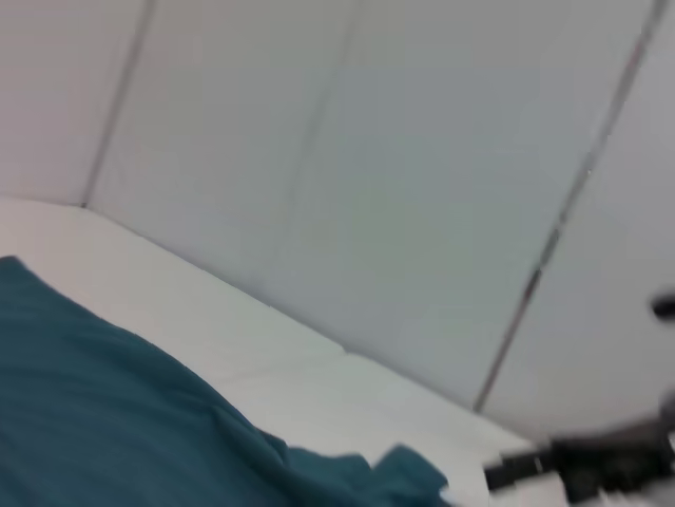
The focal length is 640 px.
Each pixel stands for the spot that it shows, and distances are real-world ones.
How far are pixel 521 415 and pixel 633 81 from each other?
0.42m

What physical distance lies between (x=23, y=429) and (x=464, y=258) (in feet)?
1.84

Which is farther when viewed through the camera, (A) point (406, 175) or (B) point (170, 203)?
(B) point (170, 203)

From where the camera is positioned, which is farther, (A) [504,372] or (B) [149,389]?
(A) [504,372]

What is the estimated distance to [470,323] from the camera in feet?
2.72

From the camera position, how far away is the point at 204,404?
54.8 centimetres

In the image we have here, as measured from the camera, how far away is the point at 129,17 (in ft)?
3.47

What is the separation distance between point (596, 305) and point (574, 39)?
0.32m

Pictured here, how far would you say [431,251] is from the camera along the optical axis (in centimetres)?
85.3

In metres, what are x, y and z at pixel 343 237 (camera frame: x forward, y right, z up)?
(0.913, 0.018, 0.030)

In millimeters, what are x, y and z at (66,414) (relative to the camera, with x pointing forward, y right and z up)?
(471, -191, -114)

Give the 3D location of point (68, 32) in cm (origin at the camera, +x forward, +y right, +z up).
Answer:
(98.0, -39.6, 34.1)

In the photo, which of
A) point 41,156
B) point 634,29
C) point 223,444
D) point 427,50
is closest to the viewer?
point 223,444

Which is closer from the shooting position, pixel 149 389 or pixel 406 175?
pixel 149 389

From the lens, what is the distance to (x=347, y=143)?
35.88 inches

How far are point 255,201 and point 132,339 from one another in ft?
1.31

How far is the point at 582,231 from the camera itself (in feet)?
2.53

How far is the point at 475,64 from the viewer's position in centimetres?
83.2

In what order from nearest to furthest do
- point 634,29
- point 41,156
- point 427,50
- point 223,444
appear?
point 223,444
point 634,29
point 427,50
point 41,156

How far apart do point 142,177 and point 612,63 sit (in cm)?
72.6

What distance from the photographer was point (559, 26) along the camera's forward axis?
787 mm

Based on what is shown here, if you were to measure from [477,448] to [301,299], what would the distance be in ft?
1.14

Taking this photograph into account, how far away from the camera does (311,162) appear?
3.076ft
